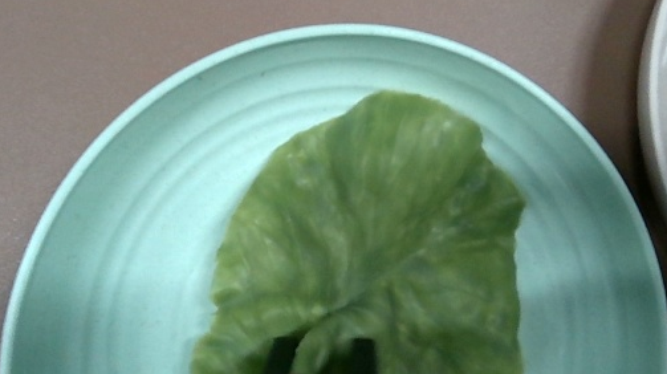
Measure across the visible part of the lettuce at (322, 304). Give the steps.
Actual size ≈ 12.0 cm
Edge pixels: (191, 370), (522, 204)
Apparent size = sqrt((522 - 191)^2 + (370 - 204)^2) = 370 px
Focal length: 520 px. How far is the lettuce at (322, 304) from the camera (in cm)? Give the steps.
Distance from the camera = focal length * actual size / apparent size = 520 * 12.0 / 370 = 16.9 cm
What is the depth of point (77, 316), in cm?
14.7
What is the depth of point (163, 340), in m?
0.159
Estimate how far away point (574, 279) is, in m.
0.181
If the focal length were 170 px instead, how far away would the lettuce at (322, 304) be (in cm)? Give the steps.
Distance from the camera = focal length * actual size / apparent size = 170 * 12.0 / 370 = 5.5 cm
